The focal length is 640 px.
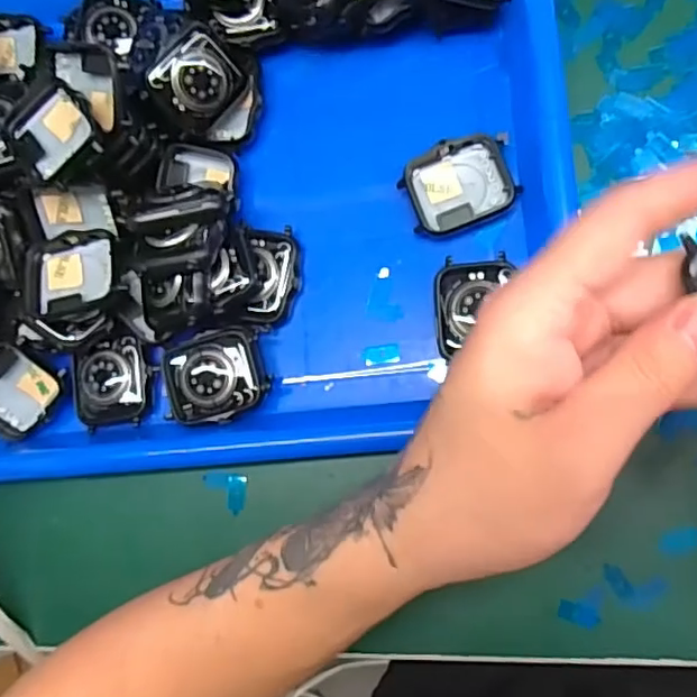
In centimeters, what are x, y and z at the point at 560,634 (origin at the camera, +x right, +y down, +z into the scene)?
(8.9, 12.1, 26.0)

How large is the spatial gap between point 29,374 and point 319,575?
189mm

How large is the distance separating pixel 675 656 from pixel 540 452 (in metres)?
0.150

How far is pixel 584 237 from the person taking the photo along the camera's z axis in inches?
6.63

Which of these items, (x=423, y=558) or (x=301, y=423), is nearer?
(x=423, y=558)

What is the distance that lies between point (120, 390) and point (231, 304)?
6.8 centimetres

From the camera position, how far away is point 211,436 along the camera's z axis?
0.290 metres

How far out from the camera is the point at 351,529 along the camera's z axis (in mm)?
195

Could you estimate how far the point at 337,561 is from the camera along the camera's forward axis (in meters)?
0.197

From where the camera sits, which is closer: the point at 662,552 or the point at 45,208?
the point at 662,552

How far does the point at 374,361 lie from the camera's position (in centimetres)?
28.7

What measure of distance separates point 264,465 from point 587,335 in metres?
0.171

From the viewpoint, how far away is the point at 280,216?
317 mm

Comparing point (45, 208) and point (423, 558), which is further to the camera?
point (45, 208)

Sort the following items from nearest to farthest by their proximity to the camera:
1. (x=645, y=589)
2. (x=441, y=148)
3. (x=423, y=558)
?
(x=423, y=558)
(x=645, y=589)
(x=441, y=148)

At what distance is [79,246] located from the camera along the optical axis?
303mm

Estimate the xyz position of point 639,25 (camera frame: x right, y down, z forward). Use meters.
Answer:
(0.131, -0.144, 0.279)

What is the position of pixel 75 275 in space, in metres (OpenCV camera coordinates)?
(-0.122, -0.032, 0.302)

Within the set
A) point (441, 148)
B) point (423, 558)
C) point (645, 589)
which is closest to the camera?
point (423, 558)

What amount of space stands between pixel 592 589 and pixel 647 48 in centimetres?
23.7

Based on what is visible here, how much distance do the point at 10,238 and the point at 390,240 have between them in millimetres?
170

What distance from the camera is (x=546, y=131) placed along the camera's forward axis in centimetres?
25.9

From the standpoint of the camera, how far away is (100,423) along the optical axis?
309mm
